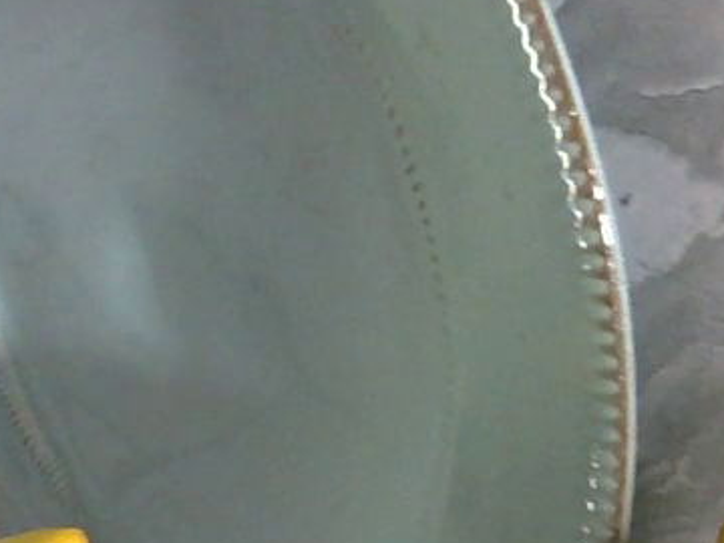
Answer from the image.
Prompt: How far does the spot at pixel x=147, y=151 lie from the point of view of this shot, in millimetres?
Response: 166mm.

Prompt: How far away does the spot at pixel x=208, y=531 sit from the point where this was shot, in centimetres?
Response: 18.9cm.

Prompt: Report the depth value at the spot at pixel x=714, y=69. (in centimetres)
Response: 8.4cm.

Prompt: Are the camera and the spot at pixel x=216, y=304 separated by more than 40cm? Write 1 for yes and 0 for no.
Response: 0

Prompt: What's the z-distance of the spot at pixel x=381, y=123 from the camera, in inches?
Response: 4.7in.

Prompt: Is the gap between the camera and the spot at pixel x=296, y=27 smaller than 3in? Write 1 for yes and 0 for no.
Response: 0

